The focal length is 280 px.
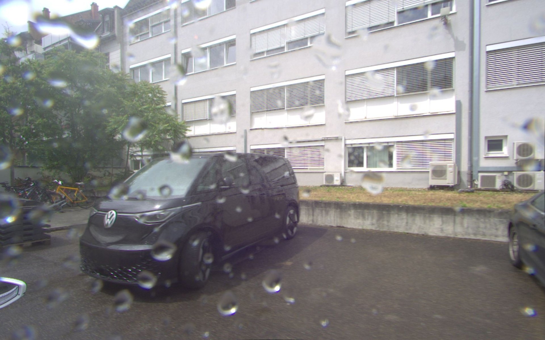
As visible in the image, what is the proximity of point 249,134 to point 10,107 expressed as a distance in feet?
33.4

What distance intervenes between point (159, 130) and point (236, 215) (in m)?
10.7

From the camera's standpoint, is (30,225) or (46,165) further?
(46,165)

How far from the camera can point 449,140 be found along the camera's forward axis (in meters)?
11.0

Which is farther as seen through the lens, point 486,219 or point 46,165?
point 46,165

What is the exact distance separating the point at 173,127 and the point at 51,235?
9.03 m

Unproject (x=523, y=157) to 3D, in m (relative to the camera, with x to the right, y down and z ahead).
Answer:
(8.58, -0.57, 9.54)

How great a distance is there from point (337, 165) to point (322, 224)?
587 centimetres

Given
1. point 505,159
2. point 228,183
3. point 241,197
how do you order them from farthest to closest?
1. point 505,159
2. point 241,197
3. point 228,183

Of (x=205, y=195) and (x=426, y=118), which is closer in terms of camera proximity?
(x=205, y=195)

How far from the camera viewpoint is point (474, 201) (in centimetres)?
719

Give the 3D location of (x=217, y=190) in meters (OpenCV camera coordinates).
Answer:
(-0.83, 0.22, 4.20)

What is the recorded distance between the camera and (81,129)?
46.3 feet

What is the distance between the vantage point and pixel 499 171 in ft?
33.6

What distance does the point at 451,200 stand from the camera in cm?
741

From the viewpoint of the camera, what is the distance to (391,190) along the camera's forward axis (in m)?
10.9

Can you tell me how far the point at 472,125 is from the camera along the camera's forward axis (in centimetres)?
1051

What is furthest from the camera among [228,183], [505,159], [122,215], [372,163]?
[372,163]

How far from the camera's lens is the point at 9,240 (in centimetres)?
556

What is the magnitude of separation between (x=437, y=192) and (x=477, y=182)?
1.83 meters

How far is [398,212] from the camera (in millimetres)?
6865

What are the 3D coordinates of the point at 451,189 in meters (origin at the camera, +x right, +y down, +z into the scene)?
(6.66, 0.50, 10.38)

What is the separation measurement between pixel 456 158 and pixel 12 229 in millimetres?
13495
